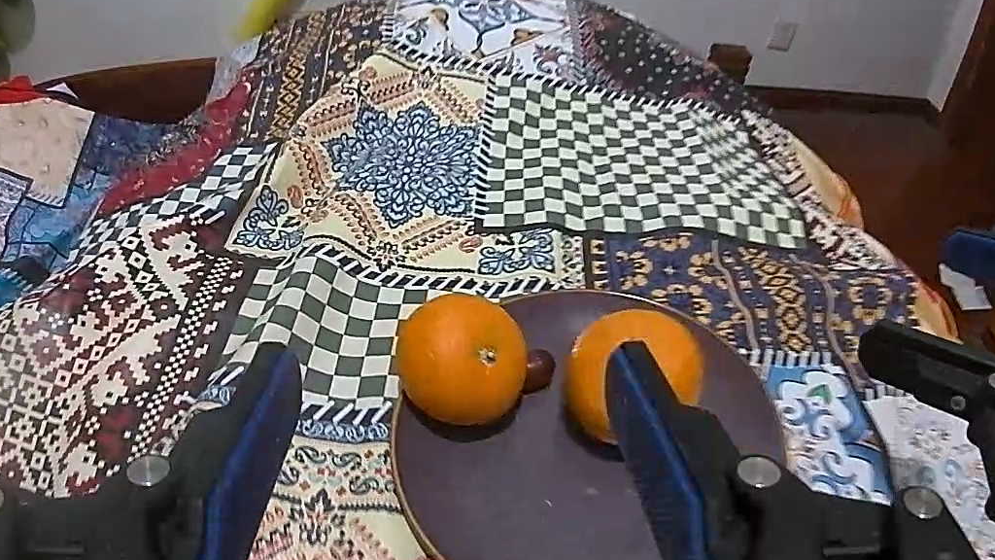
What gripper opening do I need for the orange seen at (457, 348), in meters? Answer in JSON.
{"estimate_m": 0.061}
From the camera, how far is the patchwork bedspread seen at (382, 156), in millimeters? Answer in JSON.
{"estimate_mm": 469}
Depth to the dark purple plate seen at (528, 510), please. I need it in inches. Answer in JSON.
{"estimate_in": 9.7}
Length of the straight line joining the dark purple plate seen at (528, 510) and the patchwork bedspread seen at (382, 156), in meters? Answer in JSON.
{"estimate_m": 0.299}
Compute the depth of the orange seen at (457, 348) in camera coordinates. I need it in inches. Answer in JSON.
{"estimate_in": 10.4}
